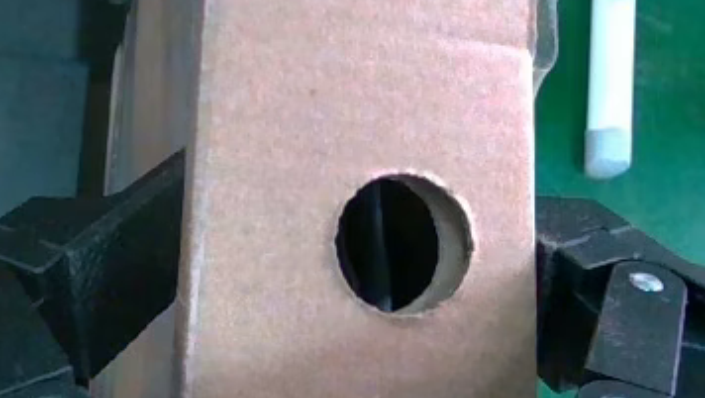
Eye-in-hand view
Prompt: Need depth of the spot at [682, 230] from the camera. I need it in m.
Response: 1.326 m

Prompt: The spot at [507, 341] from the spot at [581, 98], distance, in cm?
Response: 117.2 cm

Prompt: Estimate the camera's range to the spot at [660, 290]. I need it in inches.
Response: 4.5 in

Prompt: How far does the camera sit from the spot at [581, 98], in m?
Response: 1.247 m

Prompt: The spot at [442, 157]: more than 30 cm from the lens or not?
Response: no

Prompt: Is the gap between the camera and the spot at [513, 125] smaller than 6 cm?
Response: no

